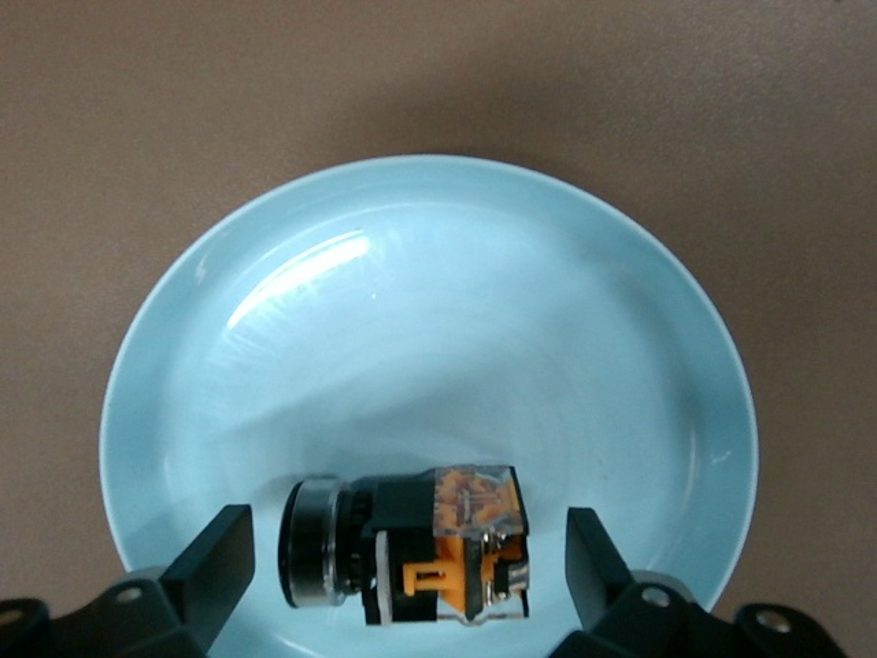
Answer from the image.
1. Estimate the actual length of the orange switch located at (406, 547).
About 6.6 centimeters.
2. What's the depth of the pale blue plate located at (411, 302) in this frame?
About 14.9 centimeters.
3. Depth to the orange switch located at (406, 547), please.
About 13.7 centimeters.
